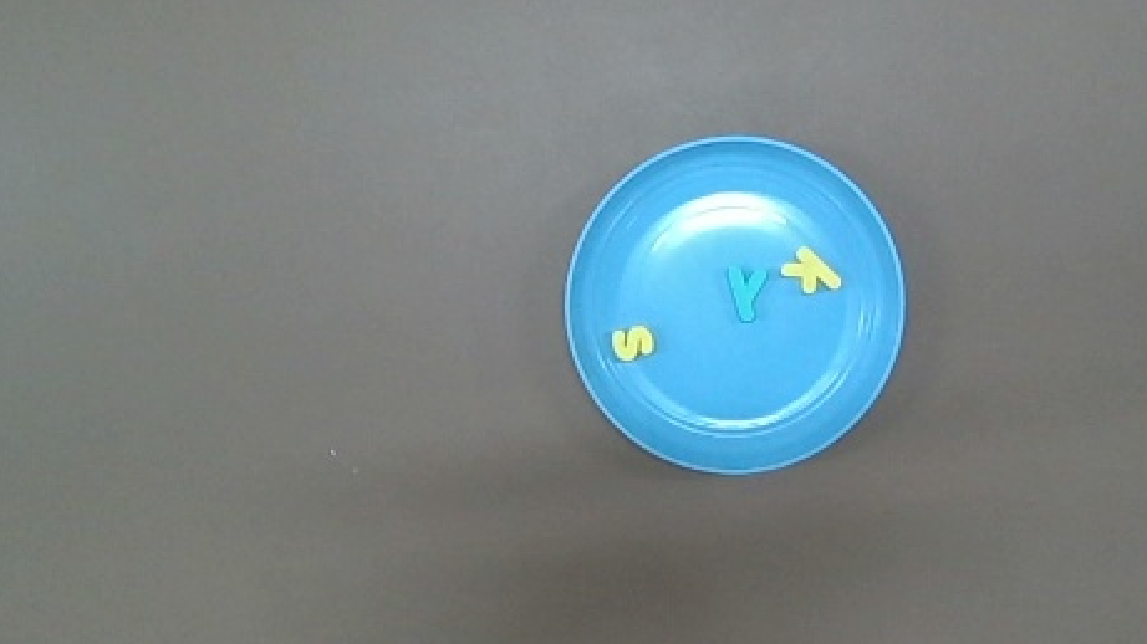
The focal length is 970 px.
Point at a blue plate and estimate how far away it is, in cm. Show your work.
Location: (737, 284)
Endpoints: (616, 424), (855, 185)
Size in the image = sqrt((855 - 616)**2 + (424 - 185)**2) = 338 px
Actual size ~ 19.8 cm
Depth = focal length * actual size / size in the image = 970 * 19.8 / 338 = 56.8 cm
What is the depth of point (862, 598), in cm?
60.4
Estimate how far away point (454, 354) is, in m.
0.587
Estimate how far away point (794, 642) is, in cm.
60.6
